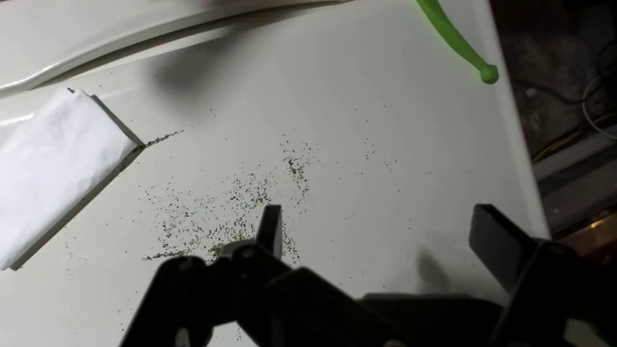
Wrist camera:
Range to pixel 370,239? 39.3 cm
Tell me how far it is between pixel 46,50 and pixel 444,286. 48.7 cm
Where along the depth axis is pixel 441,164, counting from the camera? 40.5 cm
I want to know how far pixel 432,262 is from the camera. 40.6 cm
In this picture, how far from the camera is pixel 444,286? 40.9 cm
